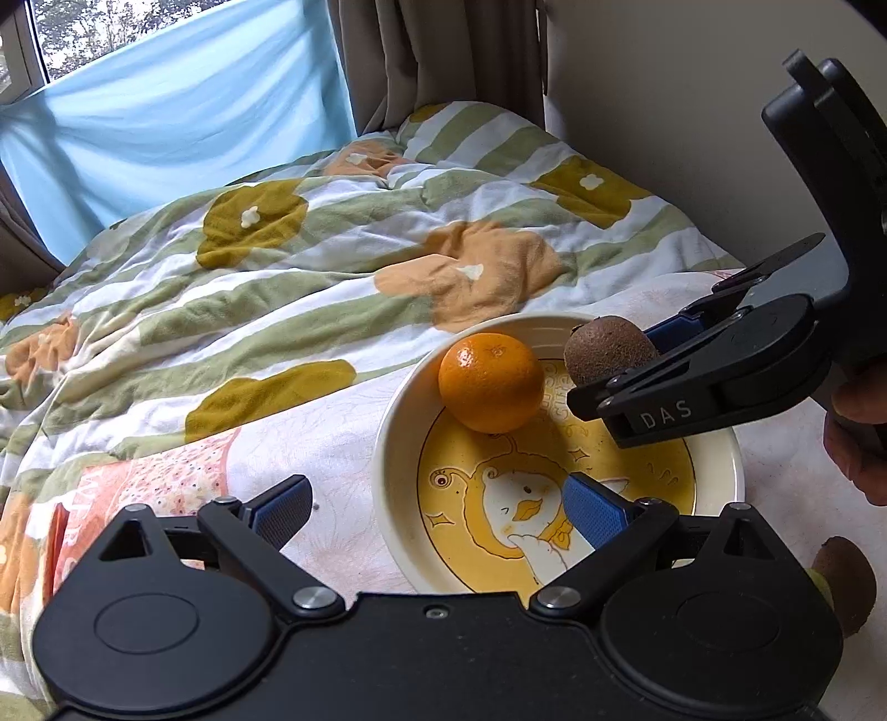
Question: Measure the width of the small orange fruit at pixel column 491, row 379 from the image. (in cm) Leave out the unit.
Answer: 5.7

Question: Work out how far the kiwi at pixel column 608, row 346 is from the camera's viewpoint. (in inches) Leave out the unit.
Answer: 7.8

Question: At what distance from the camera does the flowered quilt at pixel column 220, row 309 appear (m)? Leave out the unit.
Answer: 0.614

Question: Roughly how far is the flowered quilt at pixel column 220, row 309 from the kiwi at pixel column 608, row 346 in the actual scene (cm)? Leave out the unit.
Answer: 62.2

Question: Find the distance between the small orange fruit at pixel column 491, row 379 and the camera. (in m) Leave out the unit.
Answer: 0.212

